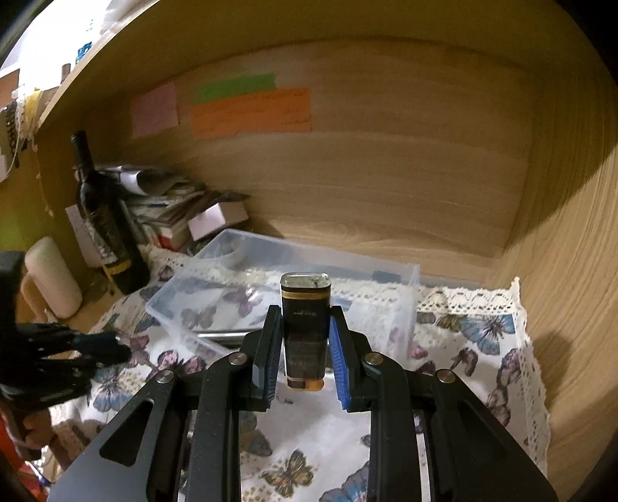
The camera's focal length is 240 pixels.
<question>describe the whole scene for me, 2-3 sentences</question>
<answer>A black gripper is holding a dark, glassy bottle-like container with a silver top over a table covered by a lace-edged butterfly cloth. Behind it is a clear plastic bin, with a dark wine bottle and a pile of papers to the left. The curved wooden panel at the back has pink, green and orange paper notes stuck on it.</answer>
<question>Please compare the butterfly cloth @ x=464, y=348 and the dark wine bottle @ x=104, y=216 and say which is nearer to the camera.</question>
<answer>The butterfly cloth.</answer>
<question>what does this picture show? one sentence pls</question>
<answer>A gripper holds up a small dark container in front of a clear plastic bin on a butterfly-patterned tablecloth, with a wood panel behind.</answer>
